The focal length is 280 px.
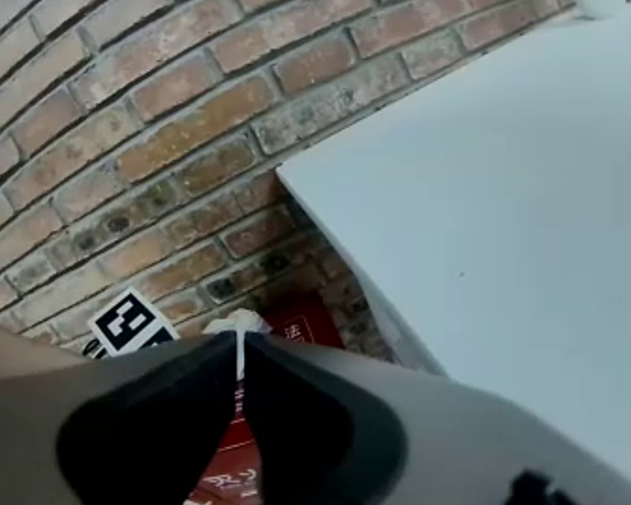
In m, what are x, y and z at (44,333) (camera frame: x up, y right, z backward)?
(-0.182, -0.489, -0.382)

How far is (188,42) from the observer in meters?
0.260

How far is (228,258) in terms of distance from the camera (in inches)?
16.56

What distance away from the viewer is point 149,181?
12.85 inches

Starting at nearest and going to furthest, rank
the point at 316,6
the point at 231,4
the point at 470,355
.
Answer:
the point at 470,355
the point at 231,4
the point at 316,6

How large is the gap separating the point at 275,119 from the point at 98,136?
240 mm

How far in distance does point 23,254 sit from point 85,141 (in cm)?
23.3

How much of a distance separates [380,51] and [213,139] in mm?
267

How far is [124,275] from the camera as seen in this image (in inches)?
14.88

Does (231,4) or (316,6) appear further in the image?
(316,6)

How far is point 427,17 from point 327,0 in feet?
0.536

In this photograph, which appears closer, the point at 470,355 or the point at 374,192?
the point at 470,355

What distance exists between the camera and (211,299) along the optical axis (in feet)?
1.465

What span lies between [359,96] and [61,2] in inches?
16.92

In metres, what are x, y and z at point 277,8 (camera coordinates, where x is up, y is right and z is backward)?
(0.303, -0.032, -0.275)

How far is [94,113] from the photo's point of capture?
0.850ft

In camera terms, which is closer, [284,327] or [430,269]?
[430,269]

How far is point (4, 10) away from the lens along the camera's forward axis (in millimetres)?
137

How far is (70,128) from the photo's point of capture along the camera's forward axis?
10.01 inches

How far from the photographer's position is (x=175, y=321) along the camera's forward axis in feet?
1.467

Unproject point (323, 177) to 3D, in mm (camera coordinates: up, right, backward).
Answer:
(74, 10, -280)

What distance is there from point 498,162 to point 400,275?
11.5 cm

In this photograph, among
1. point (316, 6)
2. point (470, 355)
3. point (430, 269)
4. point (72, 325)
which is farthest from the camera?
point (72, 325)
